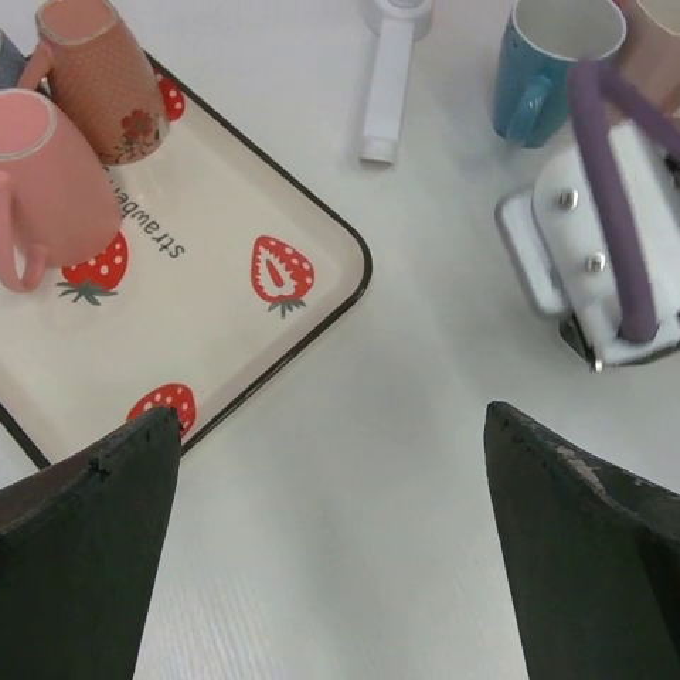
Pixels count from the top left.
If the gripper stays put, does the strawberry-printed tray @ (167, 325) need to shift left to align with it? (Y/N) N
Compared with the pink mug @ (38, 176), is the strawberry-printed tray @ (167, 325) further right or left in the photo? Right
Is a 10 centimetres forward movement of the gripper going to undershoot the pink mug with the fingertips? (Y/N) Y
